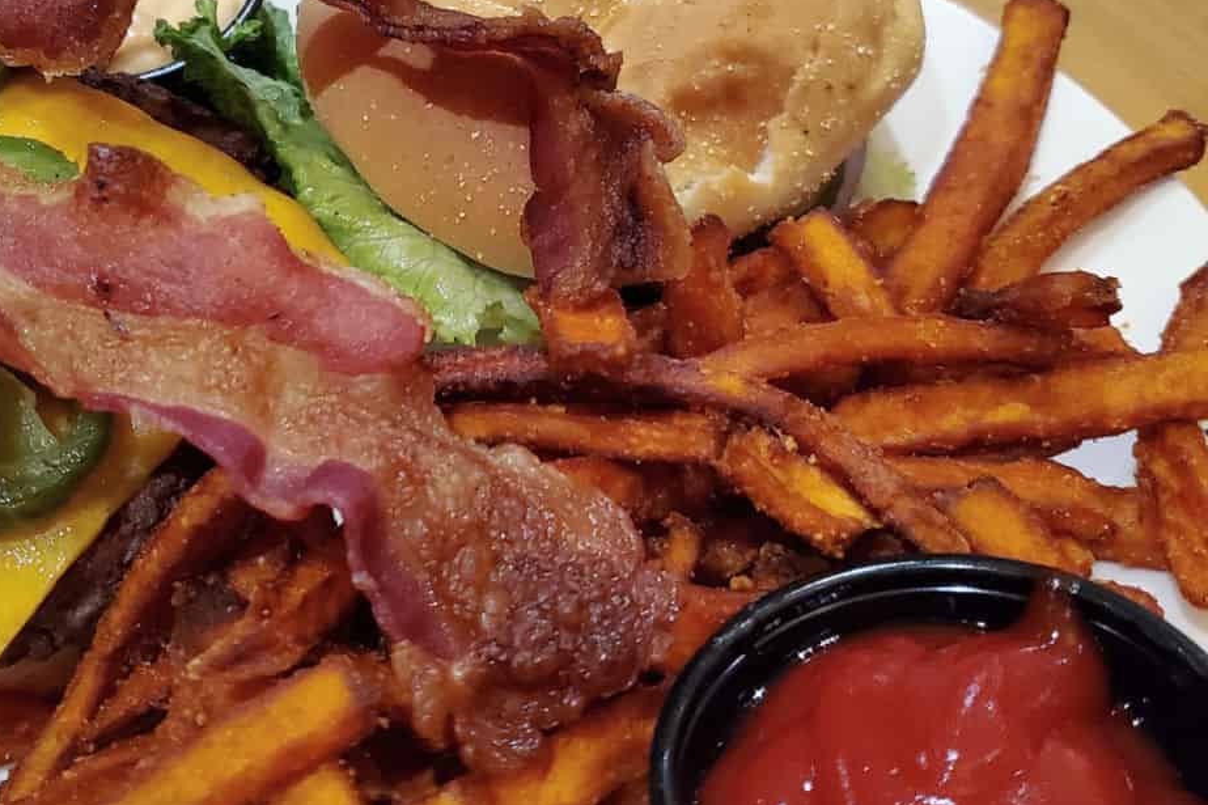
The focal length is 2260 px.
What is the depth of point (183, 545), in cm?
33.0
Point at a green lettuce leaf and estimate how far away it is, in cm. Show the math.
Location: (335, 183)
Edge pixels: (187, 20), (499, 340)
Apparent span = √((499 − 187)² + (340 − 20)²) = 447 px
Real span ≈ 8.1 cm
Distance from the camera = focal length × real span ÷ apparent span = 2260 × 8.1 ÷ 447 = 41.0 cm
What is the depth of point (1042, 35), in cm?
39.2
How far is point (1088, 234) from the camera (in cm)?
38.9
